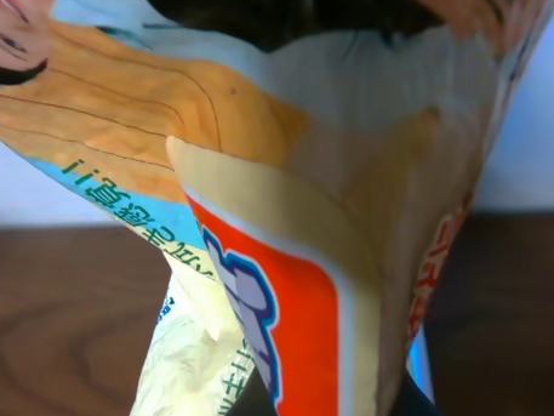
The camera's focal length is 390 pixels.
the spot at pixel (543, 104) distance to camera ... 17.1 cm
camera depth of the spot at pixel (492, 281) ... 22.5 cm
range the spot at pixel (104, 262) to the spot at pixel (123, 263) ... 1.8 cm
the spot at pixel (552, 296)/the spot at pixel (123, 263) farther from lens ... The spot at pixel (123, 263)
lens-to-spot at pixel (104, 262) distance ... 33.4 cm
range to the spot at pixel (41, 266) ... 35.5 cm
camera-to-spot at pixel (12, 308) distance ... 33.8 cm
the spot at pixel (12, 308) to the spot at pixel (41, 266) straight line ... 3.8 cm
